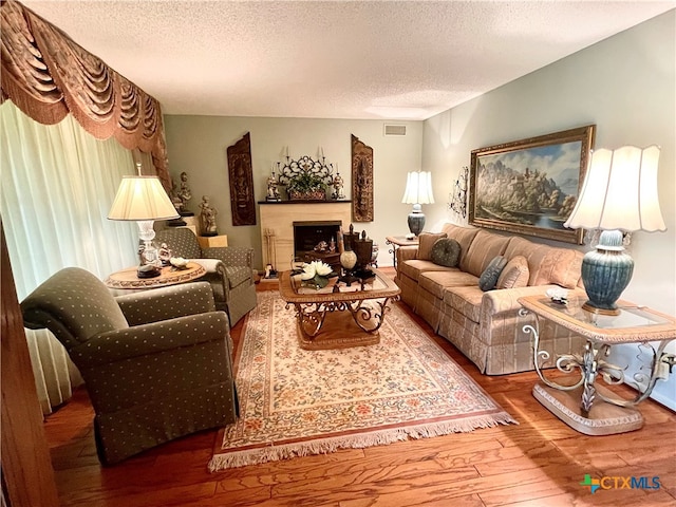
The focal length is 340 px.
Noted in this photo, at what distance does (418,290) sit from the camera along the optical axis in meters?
3.56

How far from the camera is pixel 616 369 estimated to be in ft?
6.57

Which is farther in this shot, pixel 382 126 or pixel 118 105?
pixel 382 126

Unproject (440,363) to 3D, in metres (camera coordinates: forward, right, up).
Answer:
(2.66, 0.80, -0.86)

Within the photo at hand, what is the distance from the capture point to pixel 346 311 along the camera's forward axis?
11.5 ft

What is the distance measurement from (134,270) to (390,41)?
2.60 meters

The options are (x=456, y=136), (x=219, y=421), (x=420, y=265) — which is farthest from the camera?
(x=456, y=136)

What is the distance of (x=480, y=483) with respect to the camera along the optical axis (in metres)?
1.62

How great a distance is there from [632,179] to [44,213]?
341 centimetres

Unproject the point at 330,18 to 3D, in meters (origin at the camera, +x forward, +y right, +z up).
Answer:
(2.05, -0.05, 1.41)

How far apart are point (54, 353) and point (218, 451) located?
131 centimetres

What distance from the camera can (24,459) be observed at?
3.42 feet

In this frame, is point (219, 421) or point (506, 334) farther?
point (506, 334)

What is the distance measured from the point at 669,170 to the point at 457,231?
2.08 m

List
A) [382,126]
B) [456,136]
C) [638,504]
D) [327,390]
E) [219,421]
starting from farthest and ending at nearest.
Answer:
[382,126] > [456,136] > [327,390] > [219,421] > [638,504]

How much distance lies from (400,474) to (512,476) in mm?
537

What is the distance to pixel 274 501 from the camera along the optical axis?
1.55m

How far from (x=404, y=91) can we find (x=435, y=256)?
1.82 m

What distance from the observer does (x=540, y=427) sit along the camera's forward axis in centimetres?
198

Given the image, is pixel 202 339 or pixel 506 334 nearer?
pixel 202 339

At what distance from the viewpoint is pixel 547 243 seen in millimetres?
3084

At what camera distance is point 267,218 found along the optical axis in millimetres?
5109

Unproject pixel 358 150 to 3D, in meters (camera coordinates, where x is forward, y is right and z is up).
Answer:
(5.32, 0.32, 1.60)
